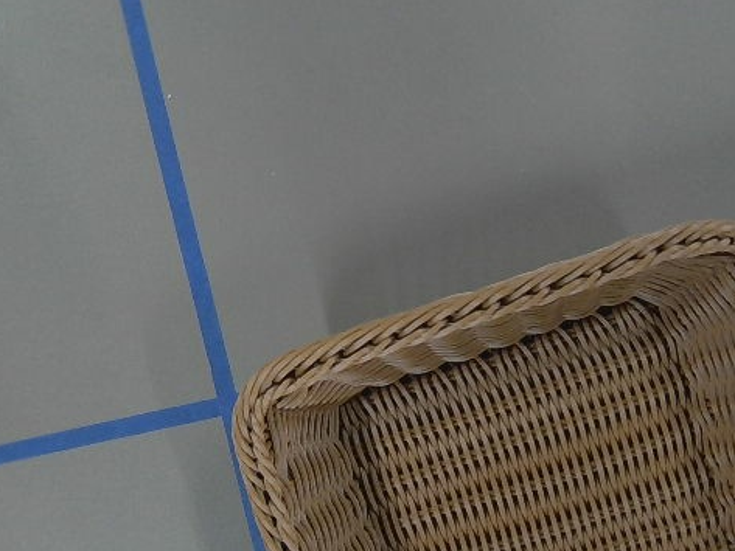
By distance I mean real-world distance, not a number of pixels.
The vector from the spot at pixel (69, 149) to the spot at pixel (457, 166) has a length of 20 cm.
The camera is separated from the spot at pixel (627, 160) by 36 cm.
The z-distance from the camera to the spot at pixel (628, 180) is 36 cm.
The camera depth at the spot at pixel (167, 419) is 38 cm.
The estimated depth of the spot at pixel (482, 143) from the camera is 37 cm.
Straight-line distance, the spot at pixel (167, 419) to the spot at pixel (631, 458): 24 cm.
